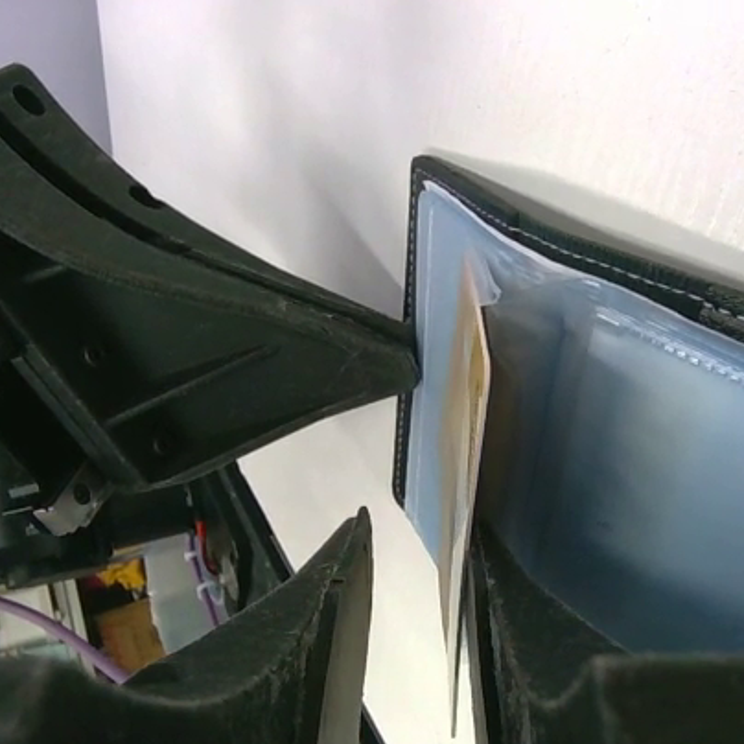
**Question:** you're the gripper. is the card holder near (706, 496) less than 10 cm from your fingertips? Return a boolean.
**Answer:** True

